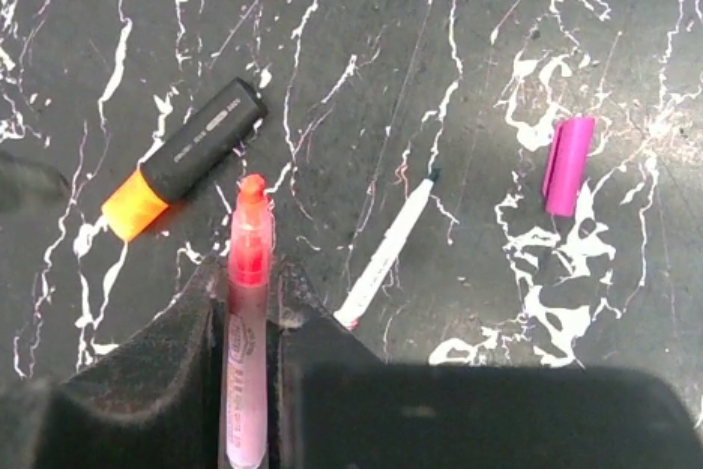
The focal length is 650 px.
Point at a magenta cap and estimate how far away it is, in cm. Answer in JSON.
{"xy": [568, 166], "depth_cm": 26.9}
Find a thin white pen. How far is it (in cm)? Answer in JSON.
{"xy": [388, 248], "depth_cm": 30.2}
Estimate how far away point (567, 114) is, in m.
0.278
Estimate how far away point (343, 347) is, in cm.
8.9
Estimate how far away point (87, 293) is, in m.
0.383
